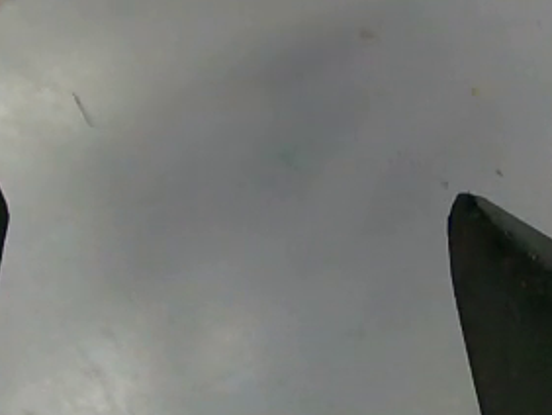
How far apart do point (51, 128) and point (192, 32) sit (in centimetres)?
7.3

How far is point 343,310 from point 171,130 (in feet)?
0.367

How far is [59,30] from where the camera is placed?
320 millimetres

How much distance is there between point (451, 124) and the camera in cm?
35.0

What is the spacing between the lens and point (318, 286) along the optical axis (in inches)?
13.79

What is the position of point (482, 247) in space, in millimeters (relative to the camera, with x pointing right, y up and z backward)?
(35, -7, -133)

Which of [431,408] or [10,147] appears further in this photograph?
[431,408]

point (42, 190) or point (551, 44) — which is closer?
point (42, 190)

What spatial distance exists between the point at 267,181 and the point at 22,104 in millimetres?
111

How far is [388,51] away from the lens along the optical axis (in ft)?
1.120

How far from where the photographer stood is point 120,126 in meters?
0.329

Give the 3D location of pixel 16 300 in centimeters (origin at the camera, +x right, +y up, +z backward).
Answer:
(-11.1, -3.9, -33.2)

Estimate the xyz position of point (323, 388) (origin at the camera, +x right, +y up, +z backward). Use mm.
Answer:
(21, -80, -356)

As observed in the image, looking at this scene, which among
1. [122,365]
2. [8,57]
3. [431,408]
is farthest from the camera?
[431,408]

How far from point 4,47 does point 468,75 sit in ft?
0.676

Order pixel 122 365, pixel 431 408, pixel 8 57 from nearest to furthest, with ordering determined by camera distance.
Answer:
pixel 8 57
pixel 122 365
pixel 431 408

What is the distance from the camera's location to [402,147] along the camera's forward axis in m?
0.348

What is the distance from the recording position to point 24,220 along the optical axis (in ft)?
1.076

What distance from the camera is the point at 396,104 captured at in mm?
345

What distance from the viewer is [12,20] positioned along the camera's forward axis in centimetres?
31.6

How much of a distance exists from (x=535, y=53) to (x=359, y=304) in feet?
0.463

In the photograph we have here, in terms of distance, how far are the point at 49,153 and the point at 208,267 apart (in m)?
0.085

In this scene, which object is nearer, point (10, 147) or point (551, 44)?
point (10, 147)
